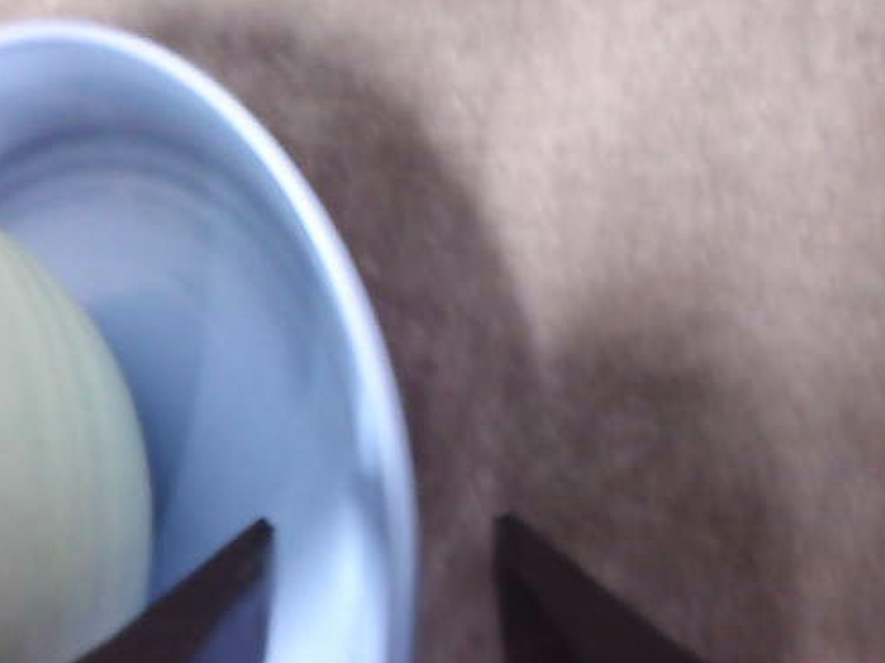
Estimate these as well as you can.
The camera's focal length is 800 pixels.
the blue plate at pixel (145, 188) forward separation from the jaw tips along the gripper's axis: 6 centimetres
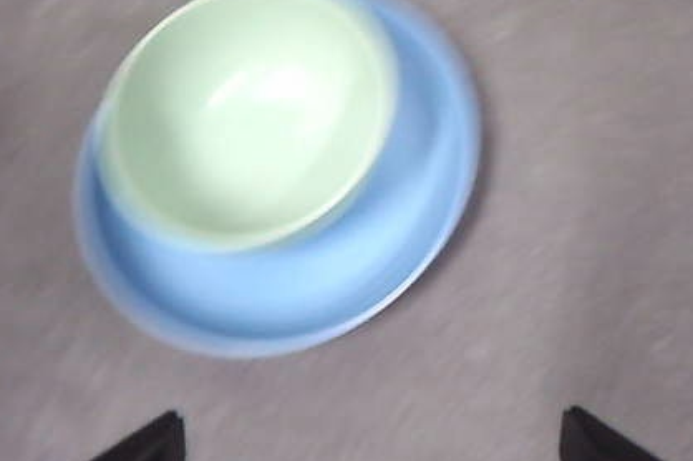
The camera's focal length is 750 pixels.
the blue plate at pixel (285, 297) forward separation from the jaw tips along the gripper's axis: 23 centimetres
